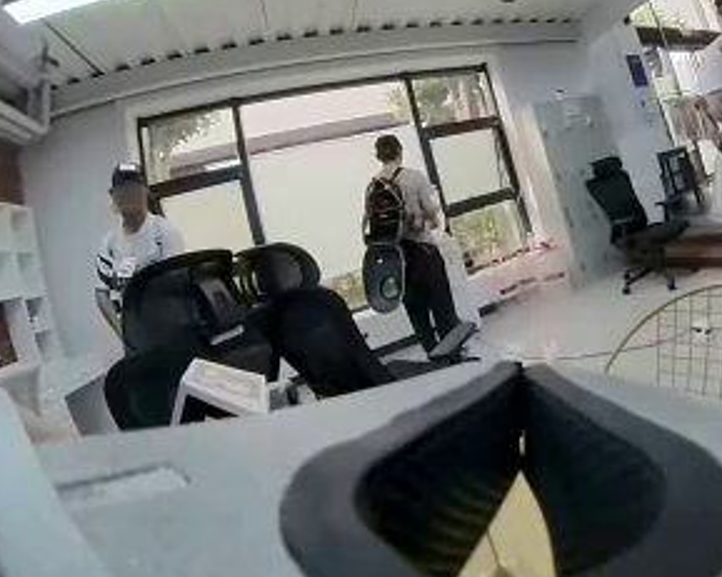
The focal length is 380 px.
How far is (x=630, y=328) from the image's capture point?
2108 mm

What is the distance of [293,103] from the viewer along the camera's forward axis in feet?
11.899

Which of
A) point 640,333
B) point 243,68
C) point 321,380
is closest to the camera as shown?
point 321,380

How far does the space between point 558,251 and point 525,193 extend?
2.623ft

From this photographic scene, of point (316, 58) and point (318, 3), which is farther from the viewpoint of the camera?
point (316, 58)

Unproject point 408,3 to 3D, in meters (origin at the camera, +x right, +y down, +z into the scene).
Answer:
(0.244, -2.485, 2.782)

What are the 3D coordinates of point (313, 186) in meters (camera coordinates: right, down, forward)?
(-0.492, -0.971, 3.775)

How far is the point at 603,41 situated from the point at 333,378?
5.056m

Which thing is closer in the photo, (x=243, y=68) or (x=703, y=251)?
(x=703, y=251)

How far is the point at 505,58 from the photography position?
3428mm

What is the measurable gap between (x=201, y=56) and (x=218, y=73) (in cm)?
24.6

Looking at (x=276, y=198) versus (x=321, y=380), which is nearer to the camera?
(x=321, y=380)

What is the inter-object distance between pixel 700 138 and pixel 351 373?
5990 millimetres

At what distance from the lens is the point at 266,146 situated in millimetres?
3684

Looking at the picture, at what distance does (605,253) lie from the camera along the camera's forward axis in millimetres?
3258

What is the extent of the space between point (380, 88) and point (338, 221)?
4.711ft

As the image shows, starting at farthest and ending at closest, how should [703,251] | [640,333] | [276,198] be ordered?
1. [276,198]
2. [703,251]
3. [640,333]

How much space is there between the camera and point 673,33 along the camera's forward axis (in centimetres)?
341.6

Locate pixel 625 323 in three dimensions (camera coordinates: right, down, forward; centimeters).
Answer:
(174.3, 34.1, 220.8)

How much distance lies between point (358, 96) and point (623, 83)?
342.6 cm

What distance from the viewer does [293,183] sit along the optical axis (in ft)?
12.337

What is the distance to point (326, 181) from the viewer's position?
12.366 ft

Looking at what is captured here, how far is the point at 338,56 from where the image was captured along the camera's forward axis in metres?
3.231
